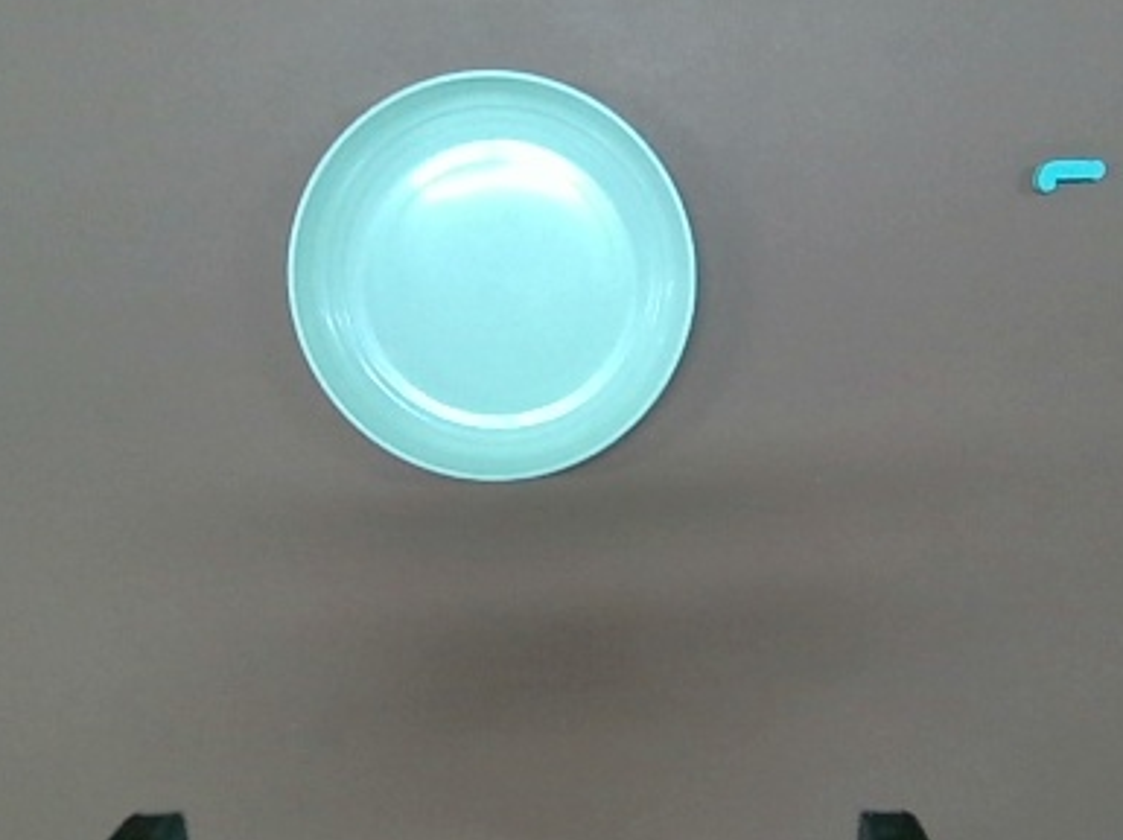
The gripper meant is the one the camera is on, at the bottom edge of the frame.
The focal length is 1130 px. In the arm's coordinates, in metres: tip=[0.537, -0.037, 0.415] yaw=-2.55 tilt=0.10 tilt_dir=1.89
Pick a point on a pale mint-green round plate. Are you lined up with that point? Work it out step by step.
Pale mint-green round plate: at (488, 237)
Spot straight below the gripper: (599, 381)
Offset right in the picture: about -0.054 m
Offset up in the picture: about 0.071 m
Picture right, in the arm's axes = (cos(yaw), sin(yaw)) = (cos(-2.55), sin(-2.55)) = (-0.830, -0.558)
Picture up, in the arm's axes = (-sin(yaw), cos(yaw)) = (0.558, -0.830)
Move = offset right * picture right + offset up * picture up = -0.054 * (-0.830, -0.558) + 0.071 * (0.558, -0.830) = (0.084, -0.029) m
New position = tip + move = (0.537, -0.037) + (0.084, -0.029) = (0.621, -0.066) m
Distance to move = sqrt(0.084^2 + (-0.029)^2) = 0.089 m
Lined up (within 0.02 m)? 0.089 >= 0.02, so no
